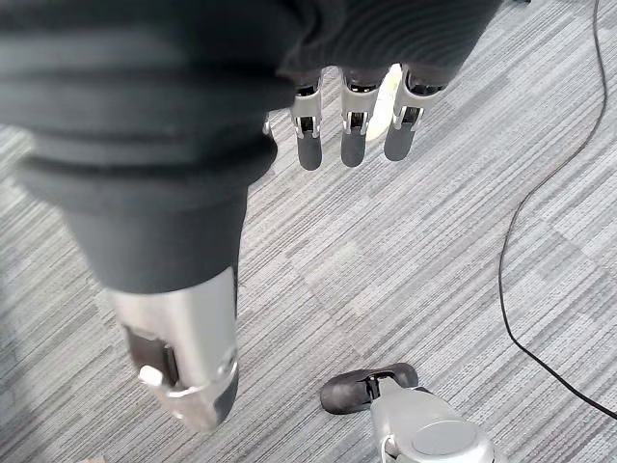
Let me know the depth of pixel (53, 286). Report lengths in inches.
Somewhere near 29.7in.
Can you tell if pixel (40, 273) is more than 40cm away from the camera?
Yep
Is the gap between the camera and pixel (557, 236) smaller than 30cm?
Nope
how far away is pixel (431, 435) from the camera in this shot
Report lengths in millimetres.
I'd estimate 301mm.
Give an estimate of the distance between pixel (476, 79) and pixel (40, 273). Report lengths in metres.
Around 1.132m.
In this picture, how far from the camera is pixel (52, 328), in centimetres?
71.8cm from the camera.
